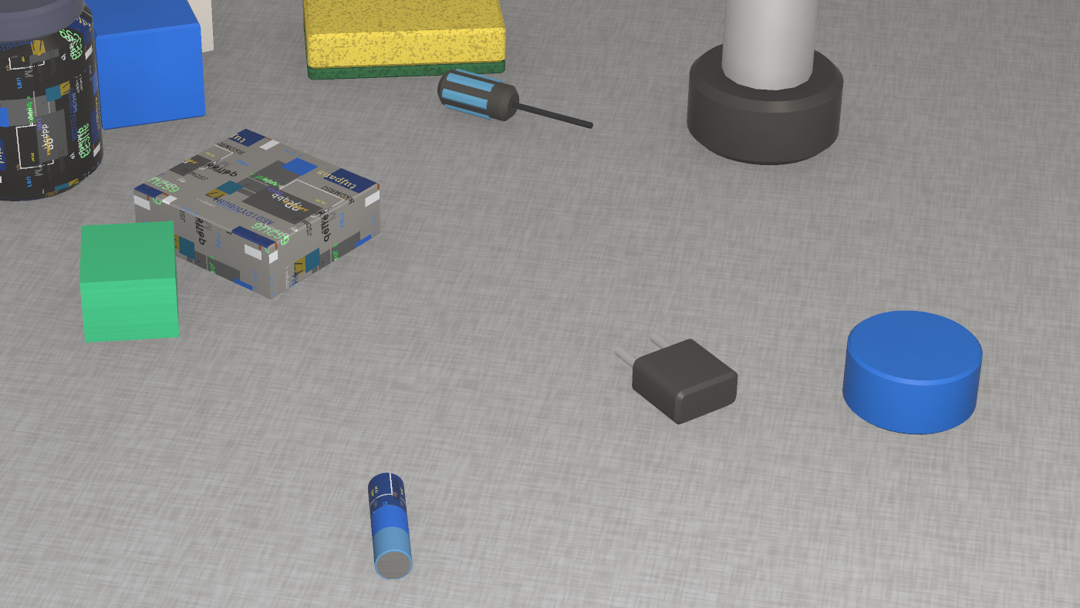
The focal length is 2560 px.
Question: Estimate how far from the lens the battery near x=389, y=526 is.
Answer: approx. 38.4 in

Question: What distance is the sponge near x=402, y=38 from the camera at?
Answer: approx. 51.5 in

Question: Which has more distance from the camera: the cube near x=147, y=62 or pixel x=956, y=353?
Answer: the cube near x=147, y=62

Question: Assess if pixel x=663, y=147 is at a larger distance from the camera than the block near x=129, y=282. (yes/no)
Answer: yes

Question: how far away is pixel x=15, y=164 from the camera in this shot
Answer: approx. 46.8 in

Question: Tell me how far into the scene pixel x=444, y=59 sits, measured from the camera.
Answer: approx. 51.8 in

Question: Estimate the camera's range to pixel x=46, y=146.
Answer: approx. 46.8 in

